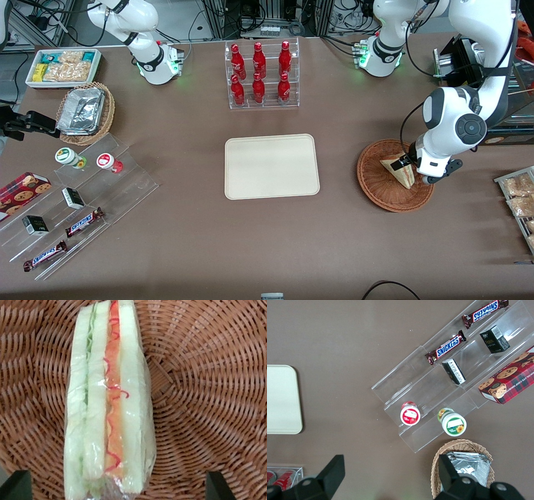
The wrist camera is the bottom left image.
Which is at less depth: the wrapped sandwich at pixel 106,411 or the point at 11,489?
the point at 11,489

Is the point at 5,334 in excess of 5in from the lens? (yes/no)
yes

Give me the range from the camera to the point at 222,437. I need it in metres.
0.278m

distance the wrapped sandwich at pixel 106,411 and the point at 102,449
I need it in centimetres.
2.4cm

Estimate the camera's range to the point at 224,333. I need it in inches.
9.7in

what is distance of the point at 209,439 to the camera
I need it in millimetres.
279mm

